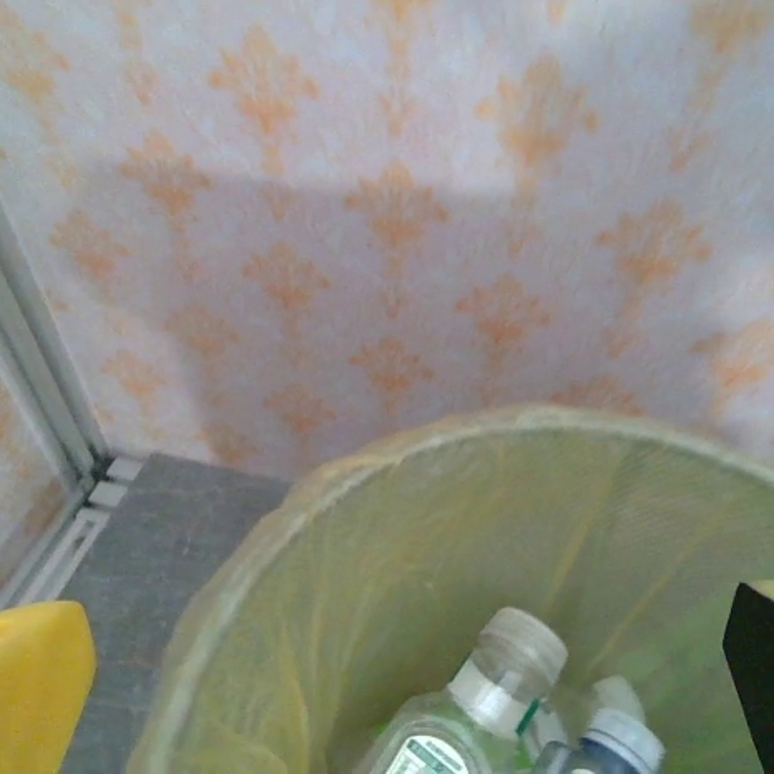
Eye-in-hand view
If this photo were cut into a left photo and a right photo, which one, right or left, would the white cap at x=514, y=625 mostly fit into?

Right

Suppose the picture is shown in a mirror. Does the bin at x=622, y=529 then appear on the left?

Yes

